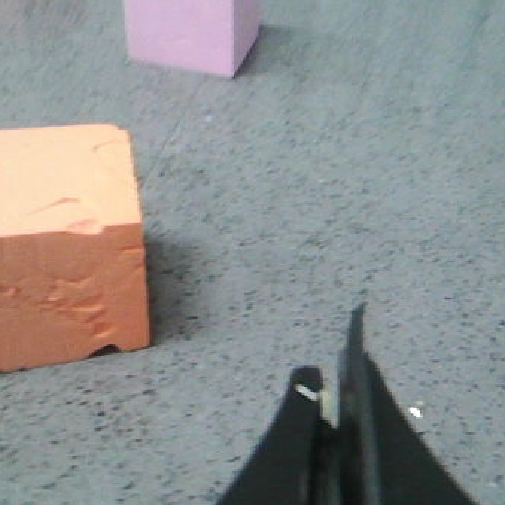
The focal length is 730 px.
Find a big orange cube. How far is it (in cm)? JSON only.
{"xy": [32, 248], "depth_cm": 22.4}
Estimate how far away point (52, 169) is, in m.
0.246
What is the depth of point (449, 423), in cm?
25.4
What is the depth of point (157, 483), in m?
0.226
